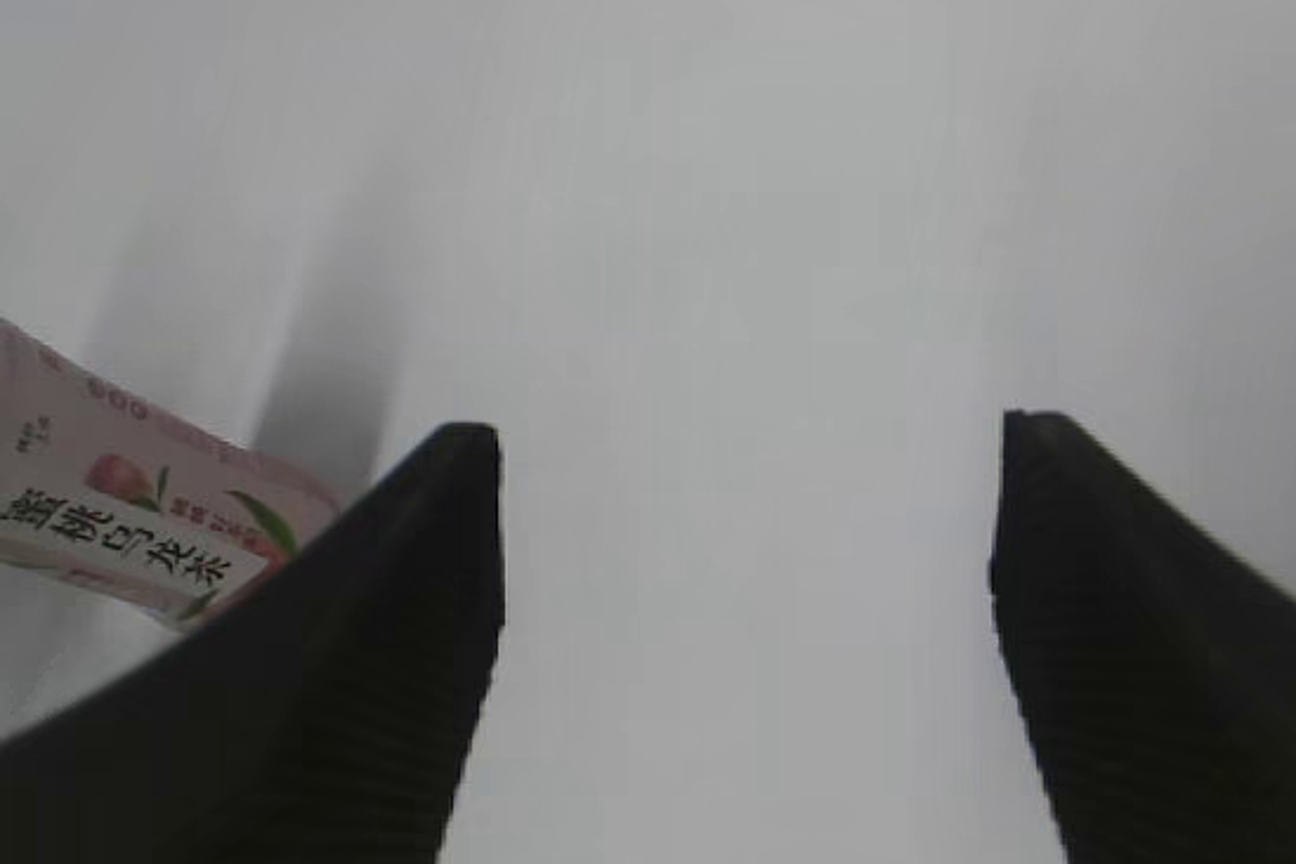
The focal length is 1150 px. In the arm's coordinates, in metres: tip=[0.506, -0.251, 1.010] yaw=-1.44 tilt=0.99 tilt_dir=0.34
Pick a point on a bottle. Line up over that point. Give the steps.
Bottle: pixel (140, 529)
Where the gripper would land: (993, 769)
Offset right in the picture ≈ -0.222 m
Offset up in the picture ≈ 0.063 m
Picture right, in the arm's axes = (cos(yaw), sin(yaw)) = (cos(-1.44), sin(-1.44)) = (0.130, -0.991)
Picture up, in the arm's axes = (-sin(yaw), cos(yaw)) = (0.991, 0.130)
Move = offset right * picture right + offset up * picture up = -0.222 * (0.130, -0.991) + 0.063 * (0.991, 0.130) = (0.034, 0.228) m
Target = tip + move = (0.506, -0.251) + (0.034, 0.228) = (0.540, -0.023) m
Distance to move = sqrt(0.034^2 + 0.228^2) = 0.231 m
Lined up already (within 0.02 m)? 0.231 >= 0.02, so no
